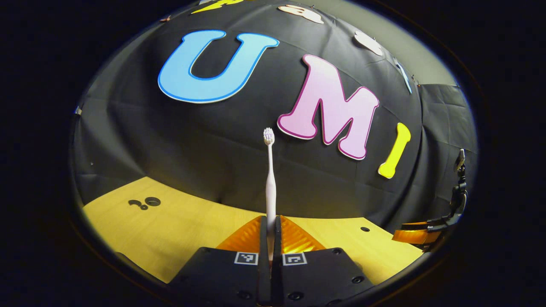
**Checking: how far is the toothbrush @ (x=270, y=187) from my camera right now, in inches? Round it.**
5 inches

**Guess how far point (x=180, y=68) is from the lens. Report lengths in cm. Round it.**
24 centimeters

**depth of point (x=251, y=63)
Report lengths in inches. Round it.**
11 inches

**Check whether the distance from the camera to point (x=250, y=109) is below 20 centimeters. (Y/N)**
N

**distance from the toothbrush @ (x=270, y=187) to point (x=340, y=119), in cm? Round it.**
35 centimeters

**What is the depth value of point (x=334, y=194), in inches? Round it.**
18 inches

